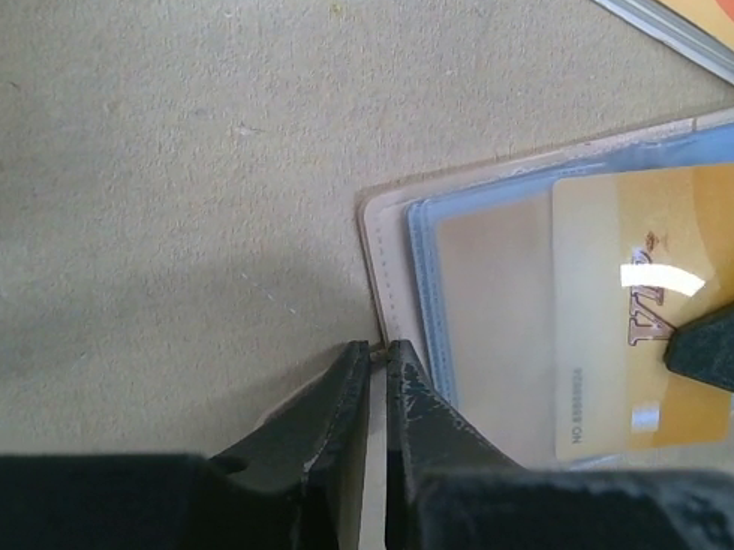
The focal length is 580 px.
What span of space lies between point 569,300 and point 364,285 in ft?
0.191

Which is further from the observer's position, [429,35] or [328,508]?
[429,35]

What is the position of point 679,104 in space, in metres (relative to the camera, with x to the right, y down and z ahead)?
(0.091, -0.050, 0.161)

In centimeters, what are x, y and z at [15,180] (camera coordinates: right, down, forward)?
(-7.0, -1.9, 12.1)

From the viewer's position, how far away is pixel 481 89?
14.3 centimetres

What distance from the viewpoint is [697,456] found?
206 millimetres

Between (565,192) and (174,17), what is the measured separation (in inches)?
4.03

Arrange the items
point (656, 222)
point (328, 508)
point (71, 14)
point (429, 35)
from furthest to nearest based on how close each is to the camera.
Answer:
1. point (656, 222)
2. point (429, 35)
3. point (71, 14)
4. point (328, 508)

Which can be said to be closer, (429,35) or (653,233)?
(429,35)

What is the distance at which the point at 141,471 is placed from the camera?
35 millimetres

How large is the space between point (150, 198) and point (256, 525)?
0.099 metres

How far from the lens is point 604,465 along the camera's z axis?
0.605 feet

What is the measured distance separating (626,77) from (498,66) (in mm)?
40

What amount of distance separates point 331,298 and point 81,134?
0.216 ft

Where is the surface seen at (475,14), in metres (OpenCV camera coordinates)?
(0.026, -0.063, 0.137)

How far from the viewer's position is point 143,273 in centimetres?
13.3

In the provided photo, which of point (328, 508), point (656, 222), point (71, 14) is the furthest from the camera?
point (656, 222)

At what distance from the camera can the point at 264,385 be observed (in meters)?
0.149

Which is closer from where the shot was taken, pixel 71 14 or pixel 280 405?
pixel 71 14

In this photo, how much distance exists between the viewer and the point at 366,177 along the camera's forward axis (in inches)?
5.56

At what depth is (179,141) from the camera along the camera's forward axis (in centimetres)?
12.7

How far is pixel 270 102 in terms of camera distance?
130mm

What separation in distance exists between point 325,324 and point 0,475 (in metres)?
0.115
